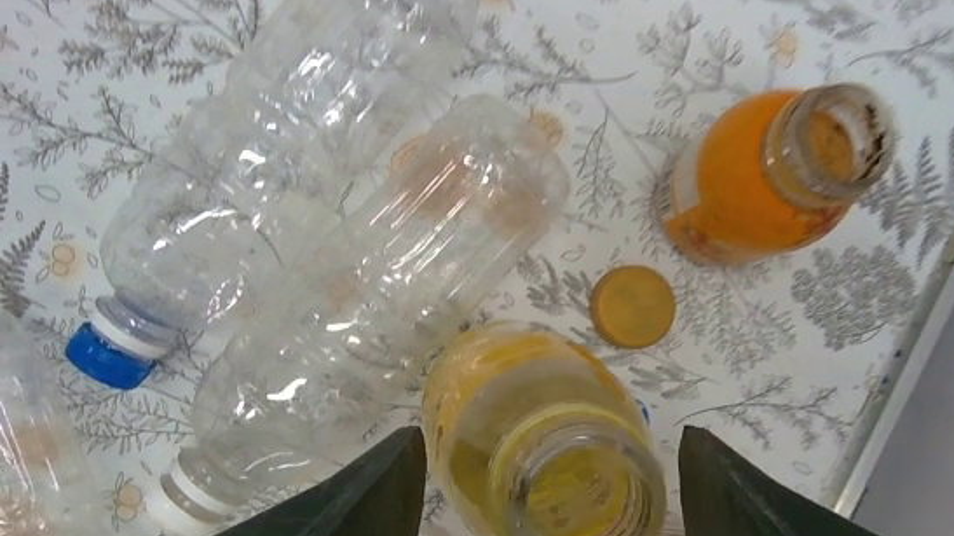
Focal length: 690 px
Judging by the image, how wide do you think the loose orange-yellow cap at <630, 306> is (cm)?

4.1 cm

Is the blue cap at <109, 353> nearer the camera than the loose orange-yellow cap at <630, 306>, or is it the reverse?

The blue cap

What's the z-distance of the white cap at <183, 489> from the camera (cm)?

26.1 cm

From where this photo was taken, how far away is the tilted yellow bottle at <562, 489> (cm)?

16.1 cm

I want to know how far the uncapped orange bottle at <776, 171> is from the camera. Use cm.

23.9 cm

